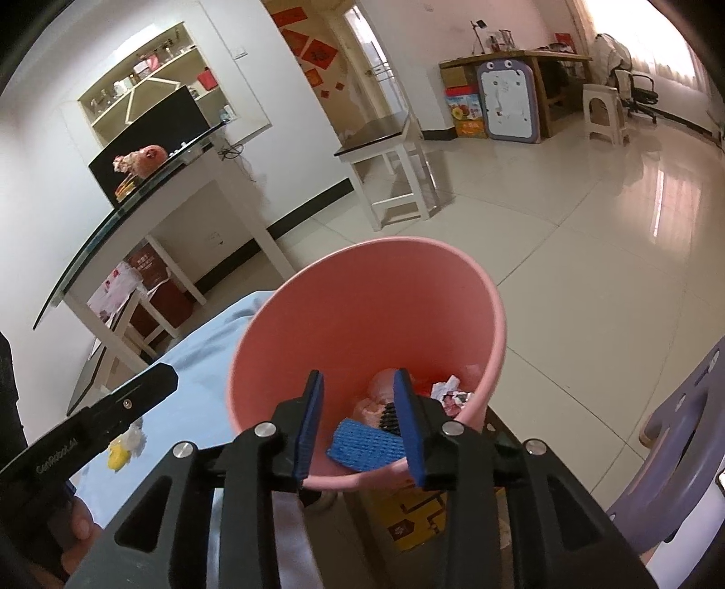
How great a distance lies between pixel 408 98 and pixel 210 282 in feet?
7.964

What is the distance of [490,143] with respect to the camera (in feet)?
5.788

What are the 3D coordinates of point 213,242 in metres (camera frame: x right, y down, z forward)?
(-1.014, -0.444, 1.696)

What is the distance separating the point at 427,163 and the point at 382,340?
193.5 cm

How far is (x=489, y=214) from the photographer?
3.652 feet

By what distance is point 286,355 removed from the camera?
27.0 cm

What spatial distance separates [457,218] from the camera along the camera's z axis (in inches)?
46.96

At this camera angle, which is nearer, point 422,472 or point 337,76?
point 422,472

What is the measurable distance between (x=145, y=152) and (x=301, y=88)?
5.126 ft

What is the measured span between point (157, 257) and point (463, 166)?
6.822ft

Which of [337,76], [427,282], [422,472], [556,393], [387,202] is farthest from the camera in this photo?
[337,76]

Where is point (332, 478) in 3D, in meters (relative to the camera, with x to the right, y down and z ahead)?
(-0.014, 0.089, 0.126)

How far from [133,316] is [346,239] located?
1.505 m

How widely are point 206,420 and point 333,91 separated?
3.428 metres

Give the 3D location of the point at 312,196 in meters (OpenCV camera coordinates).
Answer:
(-0.345, -0.797, 1.893)

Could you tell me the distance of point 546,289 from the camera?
0.723 metres

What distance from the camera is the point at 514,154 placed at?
4.871ft

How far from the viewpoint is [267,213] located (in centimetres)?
178.9

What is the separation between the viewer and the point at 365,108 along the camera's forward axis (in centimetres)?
272.5

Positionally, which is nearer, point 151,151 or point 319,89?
point 151,151

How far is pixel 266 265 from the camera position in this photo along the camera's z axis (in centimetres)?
165.0

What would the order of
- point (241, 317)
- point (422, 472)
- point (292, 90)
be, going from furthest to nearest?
point (292, 90) > point (241, 317) > point (422, 472)
